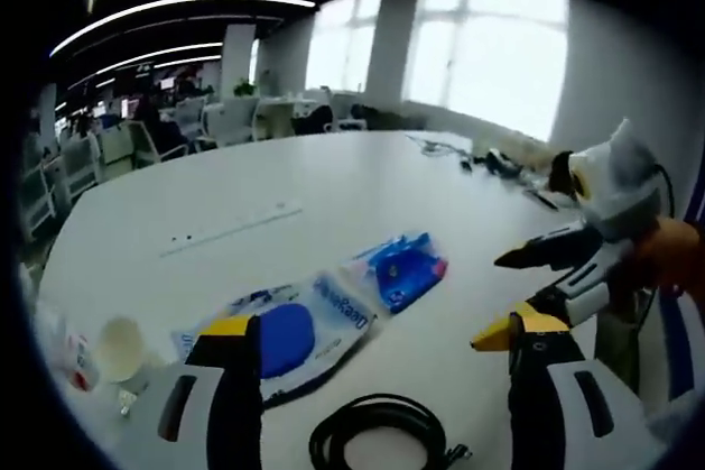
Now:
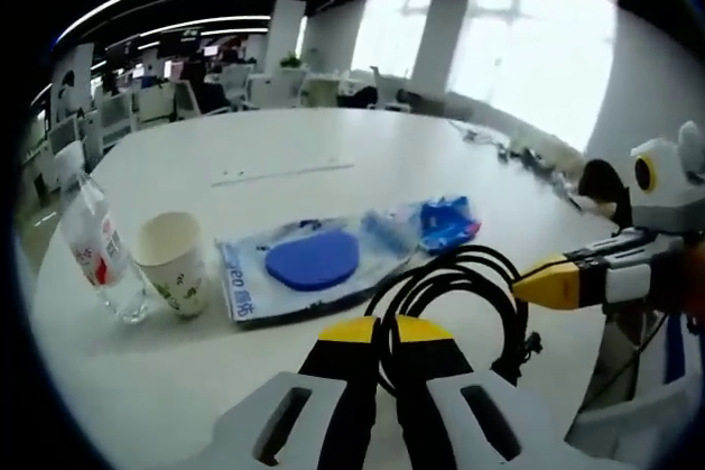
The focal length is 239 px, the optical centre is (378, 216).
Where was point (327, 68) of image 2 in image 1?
[281, 91]
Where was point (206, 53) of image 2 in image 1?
[163, 86]
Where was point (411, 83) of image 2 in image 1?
[366, 97]
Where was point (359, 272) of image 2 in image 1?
[316, 350]
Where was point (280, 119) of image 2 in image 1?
[230, 160]
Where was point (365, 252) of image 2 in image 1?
[321, 325]
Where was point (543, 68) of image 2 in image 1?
[497, 65]
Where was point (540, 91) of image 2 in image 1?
[497, 88]
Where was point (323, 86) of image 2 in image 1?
[278, 109]
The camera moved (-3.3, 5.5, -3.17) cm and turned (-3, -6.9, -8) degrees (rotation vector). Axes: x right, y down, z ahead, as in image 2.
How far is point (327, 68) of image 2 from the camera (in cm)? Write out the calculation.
Match in image 1: (281, 91)
Lens distortion: too large to triangulate
Estimated depth ~ 418.4 cm
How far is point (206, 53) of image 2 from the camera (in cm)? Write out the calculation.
Match in image 1: (163, 86)
Lens distortion: too large to triangulate
Estimated depth ~ 321.5 cm
